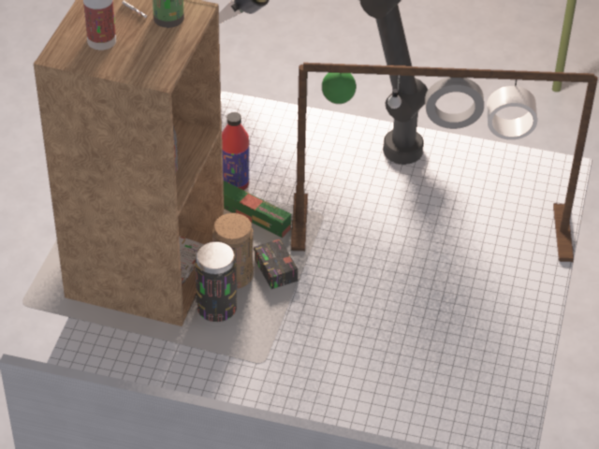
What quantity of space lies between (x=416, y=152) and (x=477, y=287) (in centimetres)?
37.6

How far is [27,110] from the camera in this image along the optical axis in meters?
4.795

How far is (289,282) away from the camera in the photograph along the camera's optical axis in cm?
314.3

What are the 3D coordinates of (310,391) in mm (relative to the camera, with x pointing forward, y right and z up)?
(2961, 20, -313)

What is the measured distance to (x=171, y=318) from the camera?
3.057 metres

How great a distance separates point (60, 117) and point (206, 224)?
54.0 cm

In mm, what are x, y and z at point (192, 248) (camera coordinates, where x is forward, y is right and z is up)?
(3179, -215, -48)

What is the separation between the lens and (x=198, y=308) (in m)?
3.069

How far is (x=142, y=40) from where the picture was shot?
2733 millimetres

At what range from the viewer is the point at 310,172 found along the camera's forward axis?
11.071 feet

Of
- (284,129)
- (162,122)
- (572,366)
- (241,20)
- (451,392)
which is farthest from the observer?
(241,20)

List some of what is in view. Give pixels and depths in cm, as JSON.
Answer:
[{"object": "ball", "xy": [339, 87], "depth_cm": 296.4}]

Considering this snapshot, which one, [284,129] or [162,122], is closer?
[162,122]

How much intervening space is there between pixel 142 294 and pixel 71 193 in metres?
0.265

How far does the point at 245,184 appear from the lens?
10.911 feet

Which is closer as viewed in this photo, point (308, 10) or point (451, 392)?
point (451, 392)

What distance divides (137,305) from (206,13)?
2.011 feet

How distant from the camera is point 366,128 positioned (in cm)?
347.5
